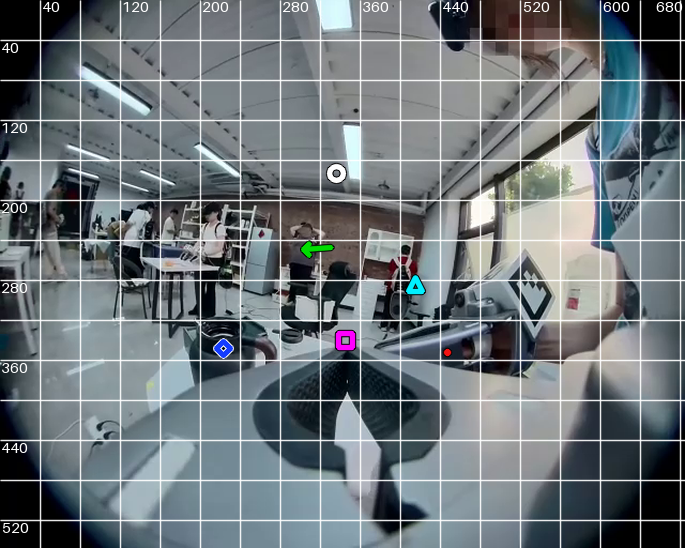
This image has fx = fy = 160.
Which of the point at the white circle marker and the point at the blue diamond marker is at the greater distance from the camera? the point at the white circle marker
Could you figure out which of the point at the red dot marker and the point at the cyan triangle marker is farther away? the point at the cyan triangle marker
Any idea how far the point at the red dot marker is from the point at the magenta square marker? 218 centimeters
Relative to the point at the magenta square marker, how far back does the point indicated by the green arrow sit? 83 centimeters
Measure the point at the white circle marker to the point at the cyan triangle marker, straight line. 296 centimeters
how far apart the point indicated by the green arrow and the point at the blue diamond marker 282 centimeters
